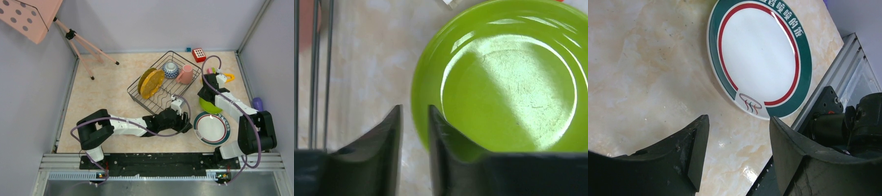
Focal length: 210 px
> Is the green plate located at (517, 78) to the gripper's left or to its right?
The green plate located at (517, 78) lies to the gripper's right.
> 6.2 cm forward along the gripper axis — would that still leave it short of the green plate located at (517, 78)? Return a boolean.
False
